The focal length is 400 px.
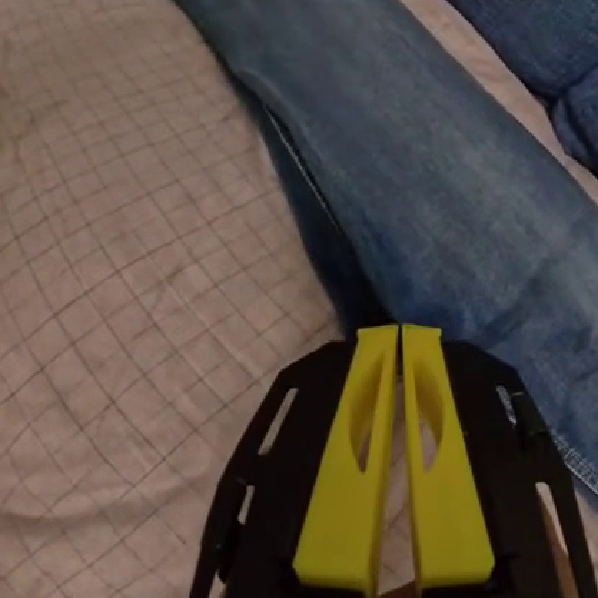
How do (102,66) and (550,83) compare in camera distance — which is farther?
(550,83)

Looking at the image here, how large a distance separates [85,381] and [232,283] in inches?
4.12

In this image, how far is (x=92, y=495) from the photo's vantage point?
0.19 metres

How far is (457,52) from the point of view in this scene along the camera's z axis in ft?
1.68

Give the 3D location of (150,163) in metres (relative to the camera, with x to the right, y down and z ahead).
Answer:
(-0.111, -0.097, 0.285)

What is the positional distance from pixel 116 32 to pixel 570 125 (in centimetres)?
63.4

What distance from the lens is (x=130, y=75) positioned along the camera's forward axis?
32.0cm

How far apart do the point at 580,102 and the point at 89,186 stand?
2.141ft

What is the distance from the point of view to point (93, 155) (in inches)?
10.93

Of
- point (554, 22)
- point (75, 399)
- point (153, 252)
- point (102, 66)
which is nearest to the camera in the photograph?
point (75, 399)

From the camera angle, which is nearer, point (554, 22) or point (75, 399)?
point (75, 399)

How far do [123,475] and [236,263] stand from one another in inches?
5.56

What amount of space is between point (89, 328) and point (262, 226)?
0.13 meters

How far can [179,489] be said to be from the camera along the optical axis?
0.656 ft

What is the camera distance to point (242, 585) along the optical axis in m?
0.06

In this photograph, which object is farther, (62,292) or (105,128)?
(105,128)

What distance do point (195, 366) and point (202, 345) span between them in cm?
1.3

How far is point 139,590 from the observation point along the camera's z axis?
173mm

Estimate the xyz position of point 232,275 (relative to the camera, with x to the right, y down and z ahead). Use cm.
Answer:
(-4.2, -1.5, 25.9)

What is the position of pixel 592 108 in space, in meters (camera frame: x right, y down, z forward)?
(0.424, -0.312, 0.467)

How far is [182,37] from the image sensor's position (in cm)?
35.7

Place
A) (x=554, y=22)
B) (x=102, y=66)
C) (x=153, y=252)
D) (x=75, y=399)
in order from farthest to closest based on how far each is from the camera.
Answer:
1. (x=554, y=22)
2. (x=102, y=66)
3. (x=153, y=252)
4. (x=75, y=399)

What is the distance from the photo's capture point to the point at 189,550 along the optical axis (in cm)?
18.7
